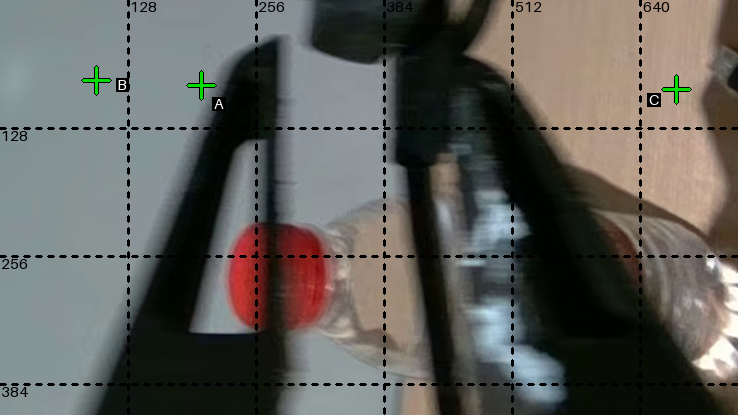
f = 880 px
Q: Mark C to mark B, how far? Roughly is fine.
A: 289 millimetres
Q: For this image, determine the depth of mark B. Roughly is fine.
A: 430 millimetres
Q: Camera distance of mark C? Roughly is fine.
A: 444 millimetres
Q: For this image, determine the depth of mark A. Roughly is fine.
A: 461 millimetres
